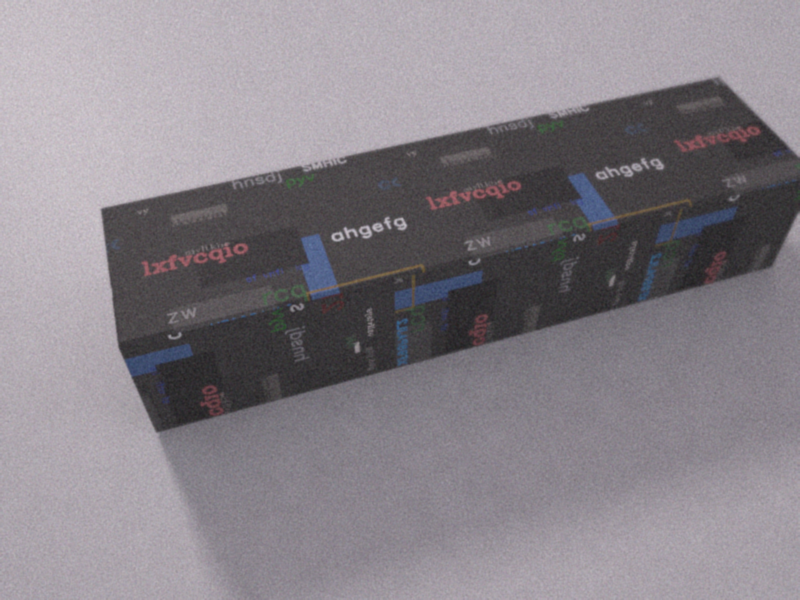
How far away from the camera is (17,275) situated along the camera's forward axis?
9.55 inches

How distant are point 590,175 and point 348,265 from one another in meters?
0.069

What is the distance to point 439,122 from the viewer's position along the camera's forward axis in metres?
0.289

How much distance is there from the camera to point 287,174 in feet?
0.706

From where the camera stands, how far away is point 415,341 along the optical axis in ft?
0.697

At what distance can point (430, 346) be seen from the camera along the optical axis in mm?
216

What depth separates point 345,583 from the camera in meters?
0.182

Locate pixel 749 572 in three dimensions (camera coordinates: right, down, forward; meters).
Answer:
(0.078, 0.061, 0.183)

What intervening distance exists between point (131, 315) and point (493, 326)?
0.092 m

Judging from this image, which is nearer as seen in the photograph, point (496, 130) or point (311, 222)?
point (311, 222)

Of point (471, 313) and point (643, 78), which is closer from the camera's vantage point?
point (471, 313)

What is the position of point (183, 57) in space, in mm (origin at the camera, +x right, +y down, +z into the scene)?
(-83, -93, 316)

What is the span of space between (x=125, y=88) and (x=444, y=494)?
199 mm

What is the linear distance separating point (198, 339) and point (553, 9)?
0.742 feet

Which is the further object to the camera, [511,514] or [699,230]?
[699,230]

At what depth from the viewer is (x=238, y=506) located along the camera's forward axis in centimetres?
19.4

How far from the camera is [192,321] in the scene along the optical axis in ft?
0.600
